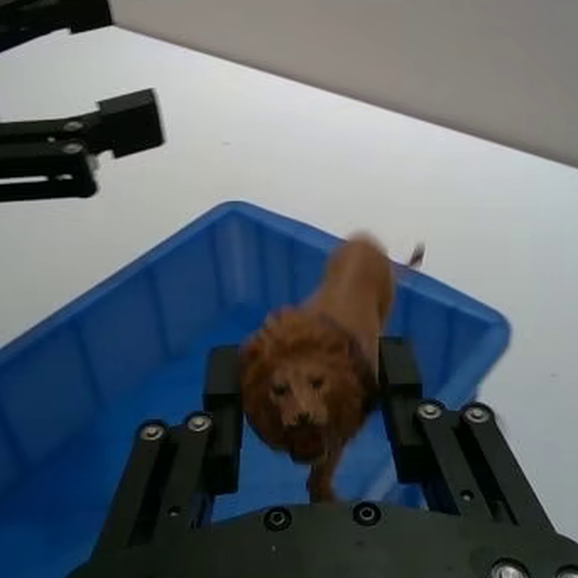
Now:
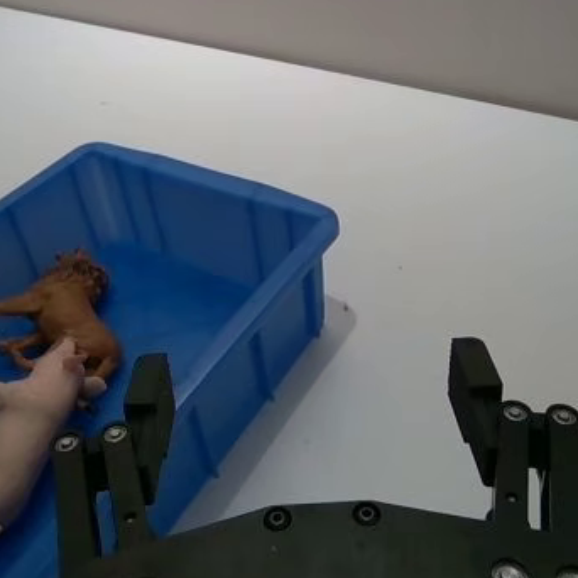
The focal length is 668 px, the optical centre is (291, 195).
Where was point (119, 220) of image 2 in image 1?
[249, 282]
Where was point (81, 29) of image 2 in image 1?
[201, 60]
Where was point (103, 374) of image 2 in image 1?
hidden
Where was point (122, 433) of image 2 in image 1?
on the gripper
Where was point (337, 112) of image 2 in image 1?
[471, 180]
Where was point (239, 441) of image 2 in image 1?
hidden
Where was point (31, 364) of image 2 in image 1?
hidden
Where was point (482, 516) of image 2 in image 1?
out of view
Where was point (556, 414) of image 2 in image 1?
on the gripper
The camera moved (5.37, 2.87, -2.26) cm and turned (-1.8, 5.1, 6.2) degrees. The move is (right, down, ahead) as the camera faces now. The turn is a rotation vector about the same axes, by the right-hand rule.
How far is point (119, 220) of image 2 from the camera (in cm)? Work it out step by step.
In image 1: (249, 282)
Lens distortion: small
Corrected for the turn = (249, 282) rotated by (1.8, -5.1, -6.2) degrees = (198, 269)
Disparity in x = 198 − 119 = 79 px
Pixels from centre = 198 − 291 = -93 px
Depth = (focal length × move right − pixels from centre × move ahead) / disparity = (668 × 5.37 − (-93) × (-2.26)) / 79 = (3587.16 − 210.18) / 79 = 3376.98 / 79 = 42.7 cm
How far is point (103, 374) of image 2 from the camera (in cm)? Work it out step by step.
In image 1: hidden, so can't triangulate
Depth by eye ≈ 33.8 cm
